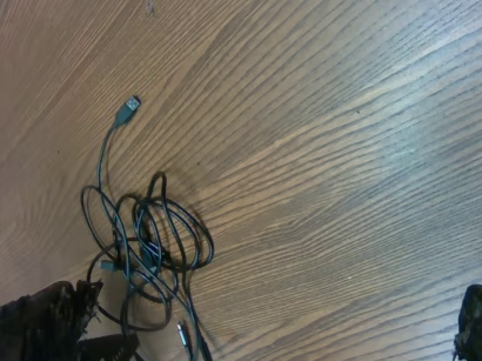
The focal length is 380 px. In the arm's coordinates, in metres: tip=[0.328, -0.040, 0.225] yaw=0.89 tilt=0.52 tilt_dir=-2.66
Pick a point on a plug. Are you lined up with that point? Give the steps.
Plug: at (131, 106)
Going straight down, the gripper lands at: (418, 149)
Error right in the image ≈ -0.317 m
Error up in the image ≈ 0.019 m
Image right, in the arm's axes = (cos(yaw), sin(yaw)) = (cos(0.89), sin(0.89)) = (0.629, 0.777)
Image up, in the arm's axes = (-sin(yaw), cos(yaw)) = (-0.777, 0.629)
Move = error right × image right + error up × image up = -0.317 × (0.629, 0.777) + 0.019 × (-0.777, 0.629) = (-0.214, -0.234) m
Target = tip + move = (0.328, -0.040) + (-0.214, -0.234) = (0.114, -0.274) m
Distance to move = √((-0.214)² + (-0.234)²) = 0.317 m
Lined up (within 0.02 m)? 0.317 ≥ 0.02, so no
